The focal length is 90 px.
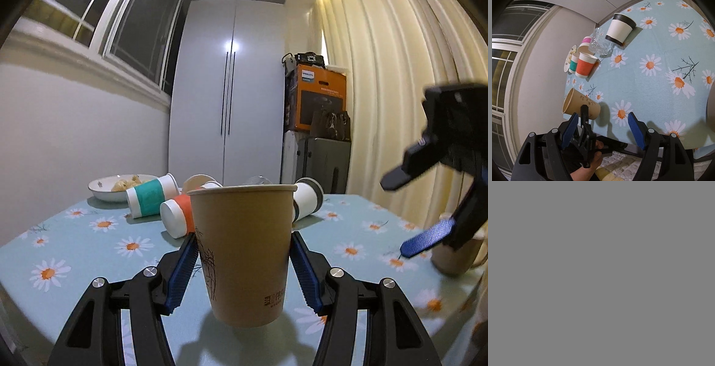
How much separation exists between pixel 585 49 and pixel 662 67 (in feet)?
0.948

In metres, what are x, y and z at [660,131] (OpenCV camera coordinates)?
(0.111, 0.073, 0.123)

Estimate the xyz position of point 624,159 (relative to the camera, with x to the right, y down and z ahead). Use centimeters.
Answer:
(12.4, 37.1, 35.2)

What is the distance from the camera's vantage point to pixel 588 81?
0.342 metres

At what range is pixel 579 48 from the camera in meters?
0.311

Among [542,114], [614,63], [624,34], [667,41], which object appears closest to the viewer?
[667,41]

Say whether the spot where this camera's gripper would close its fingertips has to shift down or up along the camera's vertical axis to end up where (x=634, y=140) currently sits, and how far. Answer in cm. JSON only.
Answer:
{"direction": "down", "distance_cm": 7.1}

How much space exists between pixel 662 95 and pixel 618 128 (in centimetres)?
13.2

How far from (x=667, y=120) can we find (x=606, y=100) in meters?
0.173

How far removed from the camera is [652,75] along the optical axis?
0.506 ft

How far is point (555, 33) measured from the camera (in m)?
0.758

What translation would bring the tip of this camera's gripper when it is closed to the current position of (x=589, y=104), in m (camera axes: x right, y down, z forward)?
(-0.033, -0.007, 0.077)

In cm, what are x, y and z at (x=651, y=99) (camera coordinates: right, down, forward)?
(9.8, 1.4, 15.1)

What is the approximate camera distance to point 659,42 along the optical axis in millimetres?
141

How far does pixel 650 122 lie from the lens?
14.4 centimetres

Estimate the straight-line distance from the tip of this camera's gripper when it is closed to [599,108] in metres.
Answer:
0.098

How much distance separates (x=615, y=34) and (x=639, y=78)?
0.135 metres

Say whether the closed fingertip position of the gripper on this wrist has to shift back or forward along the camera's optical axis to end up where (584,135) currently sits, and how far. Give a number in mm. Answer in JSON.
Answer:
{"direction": "forward", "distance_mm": 39}

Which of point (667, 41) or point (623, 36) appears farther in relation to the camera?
point (623, 36)

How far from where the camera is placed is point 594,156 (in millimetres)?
167

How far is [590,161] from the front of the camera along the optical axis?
16.6cm

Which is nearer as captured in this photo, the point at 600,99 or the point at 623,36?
the point at 623,36

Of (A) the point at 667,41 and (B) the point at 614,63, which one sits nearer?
(A) the point at 667,41

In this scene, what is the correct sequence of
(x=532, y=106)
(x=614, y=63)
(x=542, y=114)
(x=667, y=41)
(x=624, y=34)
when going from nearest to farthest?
(x=667, y=41)
(x=624, y=34)
(x=614, y=63)
(x=532, y=106)
(x=542, y=114)

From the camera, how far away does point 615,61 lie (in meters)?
0.246

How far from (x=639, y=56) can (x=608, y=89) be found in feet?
0.415

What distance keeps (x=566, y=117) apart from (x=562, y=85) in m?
0.441
